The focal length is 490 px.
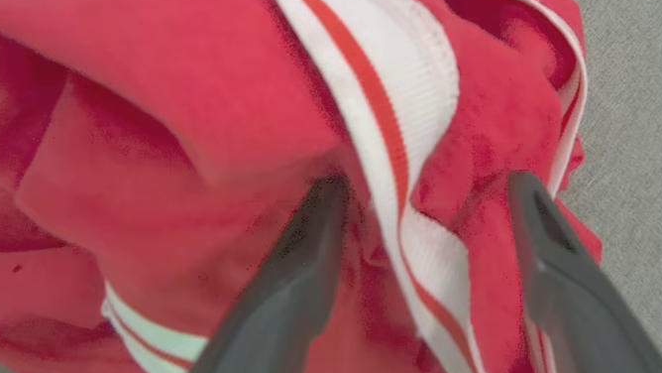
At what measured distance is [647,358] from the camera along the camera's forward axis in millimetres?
61

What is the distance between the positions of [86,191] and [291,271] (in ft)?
0.16

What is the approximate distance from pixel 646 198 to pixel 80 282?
0.23 meters

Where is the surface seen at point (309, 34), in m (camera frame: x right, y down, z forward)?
(-0.004, -0.027, 0.086)

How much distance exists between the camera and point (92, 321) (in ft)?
0.51

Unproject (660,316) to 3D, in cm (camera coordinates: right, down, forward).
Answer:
(14.9, 6.1, 20.1)

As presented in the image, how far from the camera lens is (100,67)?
0.08m

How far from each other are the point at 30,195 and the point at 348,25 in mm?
71

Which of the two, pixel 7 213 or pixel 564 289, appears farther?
pixel 7 213

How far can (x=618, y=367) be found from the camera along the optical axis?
61 millimetres

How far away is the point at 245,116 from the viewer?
0.280 feet

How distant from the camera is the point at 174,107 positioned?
3.27 inches

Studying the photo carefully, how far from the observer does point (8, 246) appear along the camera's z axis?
0.16 metres

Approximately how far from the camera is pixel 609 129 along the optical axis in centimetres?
21.3

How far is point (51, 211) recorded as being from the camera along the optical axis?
109 millimetres

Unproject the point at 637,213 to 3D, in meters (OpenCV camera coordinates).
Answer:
(0.143, 0.014, 0.207)

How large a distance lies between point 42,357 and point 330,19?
131 millimetres
